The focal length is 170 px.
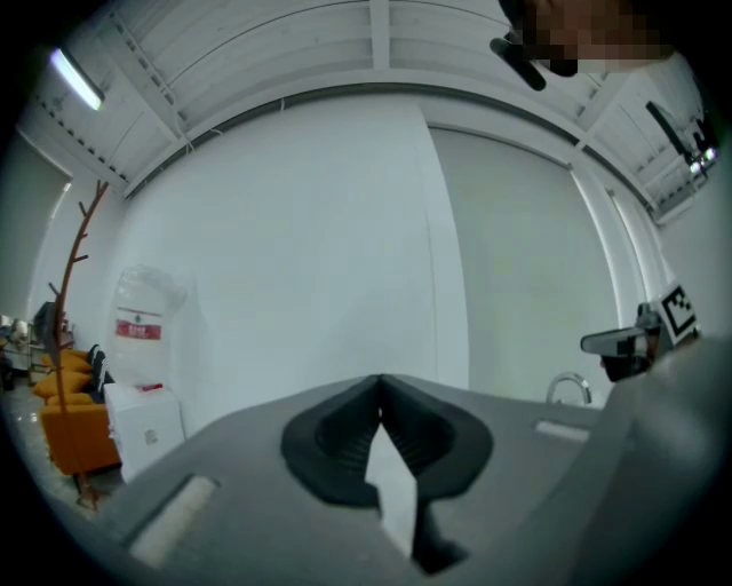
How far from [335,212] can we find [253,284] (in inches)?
15.50

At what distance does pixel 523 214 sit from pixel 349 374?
1.142 meters

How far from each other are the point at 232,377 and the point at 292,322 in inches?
11.77

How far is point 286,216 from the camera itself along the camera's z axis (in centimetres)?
60.7

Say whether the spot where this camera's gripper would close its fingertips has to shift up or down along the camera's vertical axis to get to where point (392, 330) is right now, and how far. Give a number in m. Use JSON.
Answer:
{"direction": "down", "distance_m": 0.058}

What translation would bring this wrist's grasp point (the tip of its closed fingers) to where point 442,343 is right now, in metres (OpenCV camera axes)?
(0.200, 0.100, 0.356)

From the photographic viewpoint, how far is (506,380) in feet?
1.728

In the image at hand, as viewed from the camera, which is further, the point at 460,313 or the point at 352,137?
the point at 352,137

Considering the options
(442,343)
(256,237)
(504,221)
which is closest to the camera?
(442,343)

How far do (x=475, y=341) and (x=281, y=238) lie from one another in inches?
31.88

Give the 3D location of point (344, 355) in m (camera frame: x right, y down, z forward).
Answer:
(-0.070, 0.181, 0.465)

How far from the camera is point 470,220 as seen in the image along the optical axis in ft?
2.302

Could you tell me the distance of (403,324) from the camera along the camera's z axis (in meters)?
0.484

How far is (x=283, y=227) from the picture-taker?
59.4 cm

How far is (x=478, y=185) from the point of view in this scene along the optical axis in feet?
2.508

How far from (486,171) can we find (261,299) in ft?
4.395

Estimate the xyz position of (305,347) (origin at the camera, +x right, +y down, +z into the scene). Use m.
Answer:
(-0.187, 0.165, 0.475)

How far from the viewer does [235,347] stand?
480 millimetres

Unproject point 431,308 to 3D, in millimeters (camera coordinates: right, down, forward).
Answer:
(184, 52, 494)

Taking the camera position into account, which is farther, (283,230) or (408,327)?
(283,230)

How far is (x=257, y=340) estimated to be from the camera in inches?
19.10

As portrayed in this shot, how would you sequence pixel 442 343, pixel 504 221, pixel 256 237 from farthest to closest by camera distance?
pixel 504 221 > pixel 256 237 > pixel 442 343

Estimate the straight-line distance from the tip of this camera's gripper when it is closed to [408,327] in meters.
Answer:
0.389

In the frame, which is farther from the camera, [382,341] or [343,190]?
[343,190]

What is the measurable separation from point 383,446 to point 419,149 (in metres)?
1.204

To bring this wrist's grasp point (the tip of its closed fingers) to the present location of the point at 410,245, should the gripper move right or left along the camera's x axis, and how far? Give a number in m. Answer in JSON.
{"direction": "right", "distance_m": 0.125}

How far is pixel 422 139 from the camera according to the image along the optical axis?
28.74 inches
